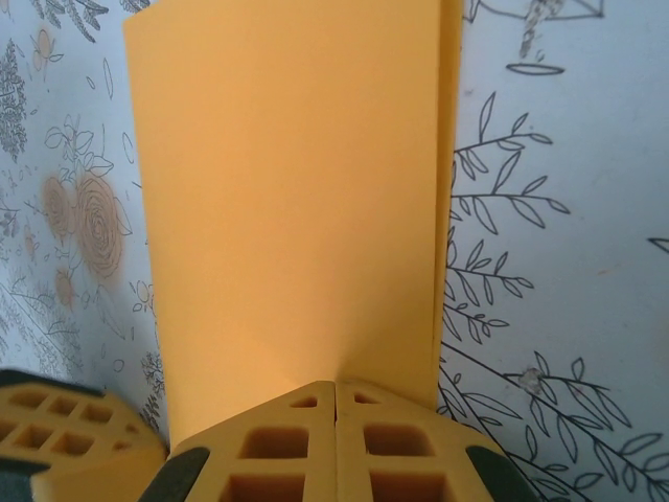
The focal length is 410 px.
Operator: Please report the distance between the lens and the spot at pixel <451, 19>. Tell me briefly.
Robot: About 6.4 centimetres from the camera.
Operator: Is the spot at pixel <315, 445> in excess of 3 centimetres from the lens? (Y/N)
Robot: Y
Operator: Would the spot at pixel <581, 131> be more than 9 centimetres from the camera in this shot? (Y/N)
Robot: N
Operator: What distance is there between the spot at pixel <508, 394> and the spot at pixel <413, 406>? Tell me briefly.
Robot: My estimate is 1.7 centimetres.
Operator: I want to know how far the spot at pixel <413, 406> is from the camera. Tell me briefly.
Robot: About 7.7 centimetres from the camera.
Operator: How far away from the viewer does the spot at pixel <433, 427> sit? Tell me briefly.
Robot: It's about 7.0 centimetres away.
